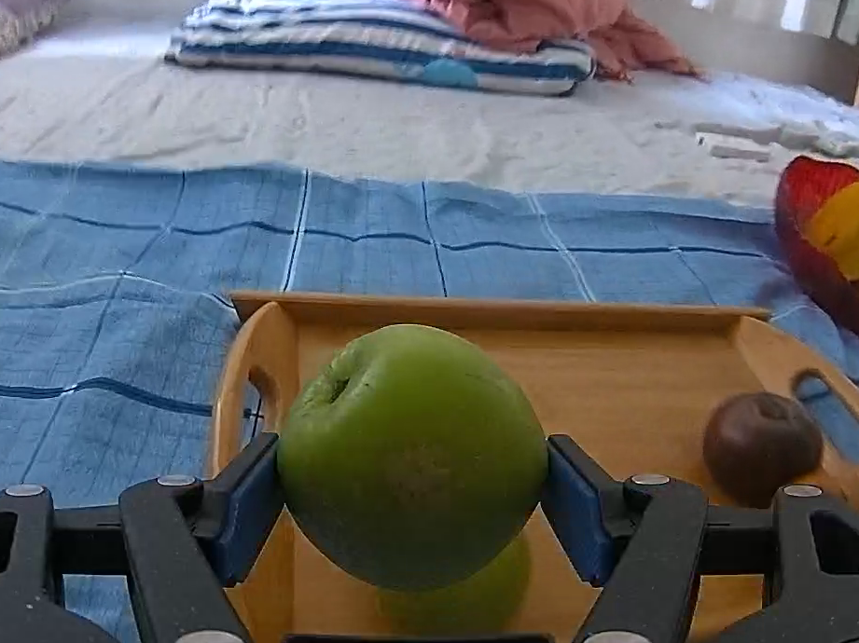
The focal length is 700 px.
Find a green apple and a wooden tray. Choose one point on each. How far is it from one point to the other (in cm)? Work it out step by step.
Green apple: pixel (410, 458), depth ~ 11.9 cm
Wooden tray: pixel (606, 334), depth ~ 45.1 cm
Gap in the image plane ~ 12.6 cm
Depth gap = 45.1 - 11.9 = 33.2 cm
Distance = sqrt(gap in the image plane**2 + depth gap**2) = sqrt(12.6**2 + 33.2**2) = 35.5 cm
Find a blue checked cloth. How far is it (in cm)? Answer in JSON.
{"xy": [47, 297], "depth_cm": 41.1}
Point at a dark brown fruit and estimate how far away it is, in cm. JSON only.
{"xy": [762, 445], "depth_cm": 30.4}
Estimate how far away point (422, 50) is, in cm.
105.5
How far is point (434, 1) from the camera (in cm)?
110.9
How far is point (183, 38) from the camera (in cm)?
107.3
